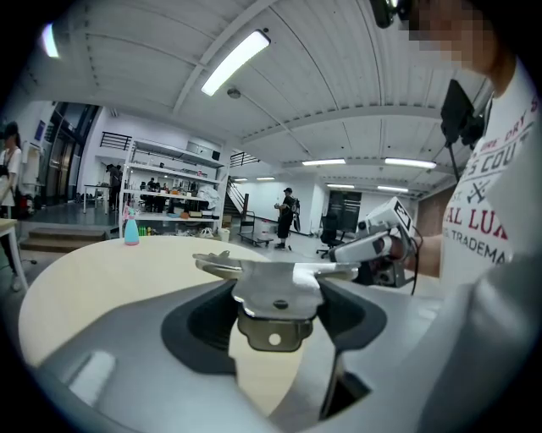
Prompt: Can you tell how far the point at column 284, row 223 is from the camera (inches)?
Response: roughly 112 in

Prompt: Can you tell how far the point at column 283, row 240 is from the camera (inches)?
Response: roughly 114 in

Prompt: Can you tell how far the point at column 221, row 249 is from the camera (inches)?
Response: roughly 24 in

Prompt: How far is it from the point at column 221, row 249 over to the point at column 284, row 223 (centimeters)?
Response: roughly 230 cm

